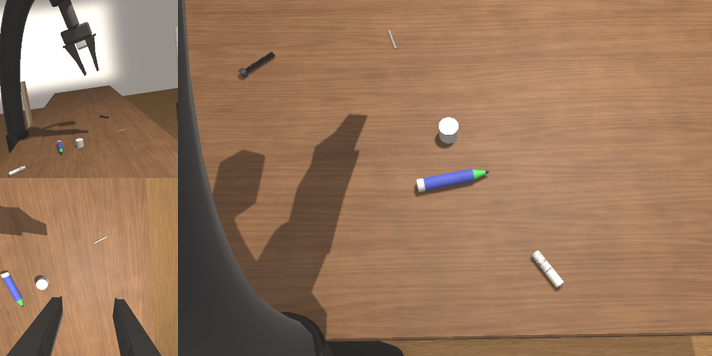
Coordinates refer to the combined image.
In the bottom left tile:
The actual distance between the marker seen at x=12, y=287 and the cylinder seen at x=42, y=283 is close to 66 mm.
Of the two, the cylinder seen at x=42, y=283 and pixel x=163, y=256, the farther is pixel x=163, y=256.
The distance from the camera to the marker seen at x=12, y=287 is 294 mm.
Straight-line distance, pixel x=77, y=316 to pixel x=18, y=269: 194 mm.
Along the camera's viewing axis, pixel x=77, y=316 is 354 mm out.
